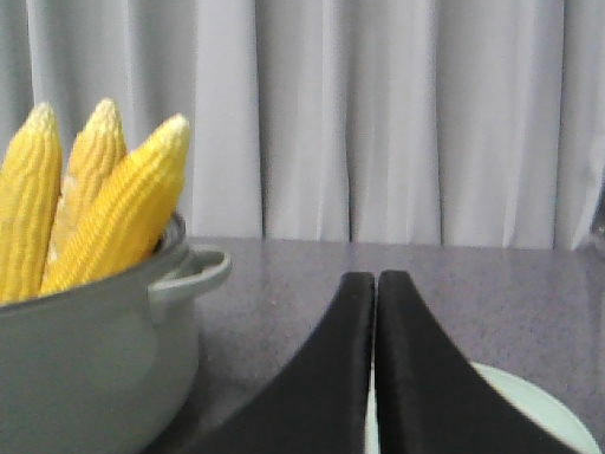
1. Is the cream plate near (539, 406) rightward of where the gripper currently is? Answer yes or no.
Yes
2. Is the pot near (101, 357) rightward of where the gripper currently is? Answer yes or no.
No
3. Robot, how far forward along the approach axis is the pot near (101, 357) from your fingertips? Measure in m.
0.173 m ahead.
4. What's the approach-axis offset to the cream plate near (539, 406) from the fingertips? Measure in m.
About 0.221 m.
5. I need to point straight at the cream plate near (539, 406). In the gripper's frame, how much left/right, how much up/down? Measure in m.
You'd move 0.114 m right and 0.231 m down.
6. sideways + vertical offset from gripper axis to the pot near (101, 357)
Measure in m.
The gripper should go 0.155 m left and 0.149 m down.
